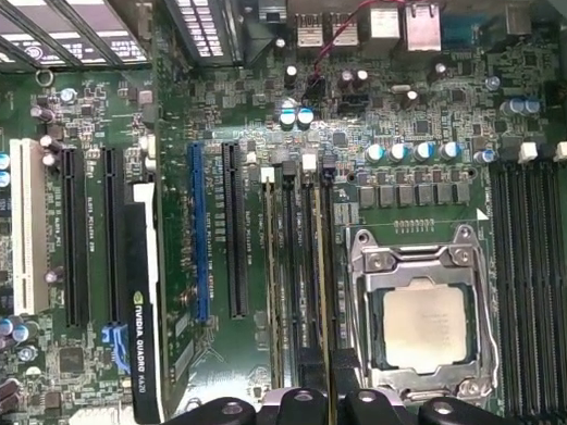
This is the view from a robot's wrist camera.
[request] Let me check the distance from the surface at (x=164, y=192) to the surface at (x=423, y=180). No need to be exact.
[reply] 5 inches
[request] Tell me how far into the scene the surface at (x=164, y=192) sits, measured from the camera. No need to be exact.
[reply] 6 inches
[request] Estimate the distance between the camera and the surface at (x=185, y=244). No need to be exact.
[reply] 7 inches
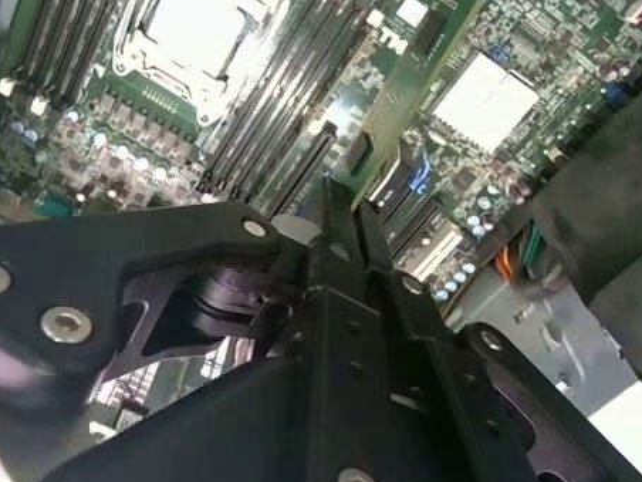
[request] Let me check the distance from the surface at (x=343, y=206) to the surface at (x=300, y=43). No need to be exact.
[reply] 8 inches
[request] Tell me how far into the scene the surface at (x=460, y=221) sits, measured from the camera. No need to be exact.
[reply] 14 inches
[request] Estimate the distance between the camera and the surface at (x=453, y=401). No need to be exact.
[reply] 3 inches
